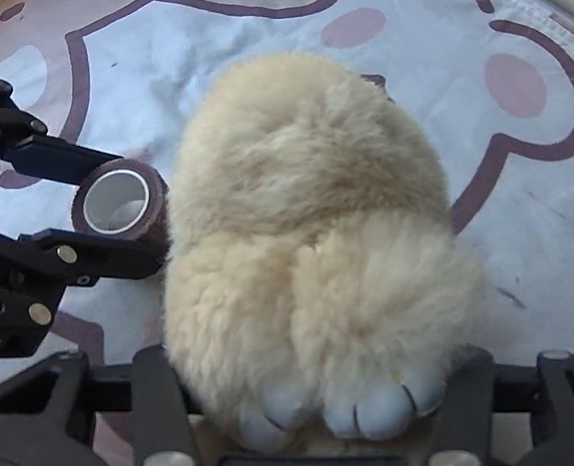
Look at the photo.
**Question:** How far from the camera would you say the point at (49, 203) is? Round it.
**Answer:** 0.23 meters

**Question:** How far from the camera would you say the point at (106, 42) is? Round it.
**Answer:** 0.28 meters

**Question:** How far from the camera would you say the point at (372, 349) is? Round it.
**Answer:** 0.08 meters

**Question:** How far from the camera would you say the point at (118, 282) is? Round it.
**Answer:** 0.21 meters

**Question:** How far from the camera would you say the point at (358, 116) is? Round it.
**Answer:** 0.10 meters

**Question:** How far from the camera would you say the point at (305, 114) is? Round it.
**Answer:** 0.10 meters

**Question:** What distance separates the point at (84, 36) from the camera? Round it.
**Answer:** 0.28 meters

